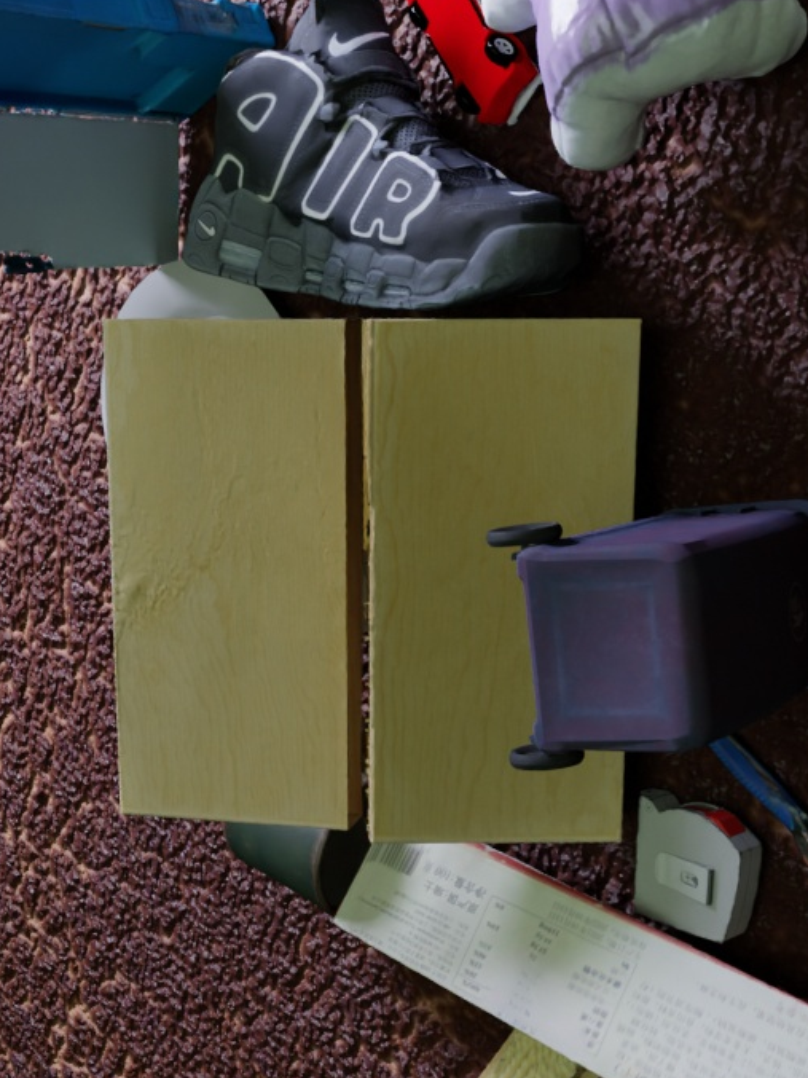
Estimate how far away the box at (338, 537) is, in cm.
70.3
